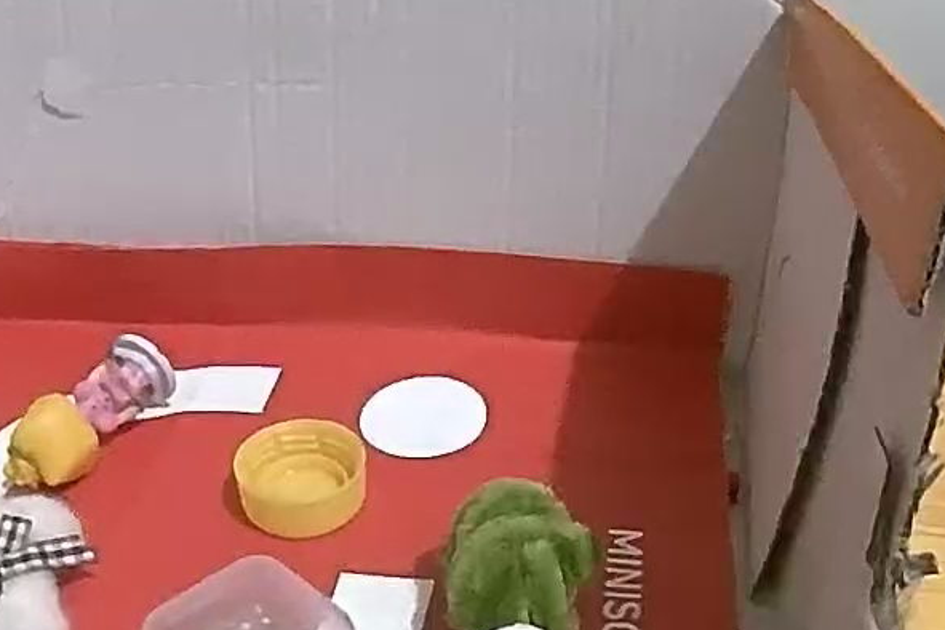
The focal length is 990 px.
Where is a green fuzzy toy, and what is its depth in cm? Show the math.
Location: (522, 560)
Edge pixels: (445, 554), (592, 566)
Size in the image = √((592 - 445)² + (566 - 554)²) = 147 px
Physical size ≈ 2.7 cm
Distance = focal length × physical size / size in the image = 990 × 2.7 / 147 = 18.2 cm
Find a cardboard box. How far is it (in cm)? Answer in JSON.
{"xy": [574, 114], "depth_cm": 22.9}
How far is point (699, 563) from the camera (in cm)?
20.9
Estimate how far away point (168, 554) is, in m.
0.210
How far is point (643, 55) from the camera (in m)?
0.217
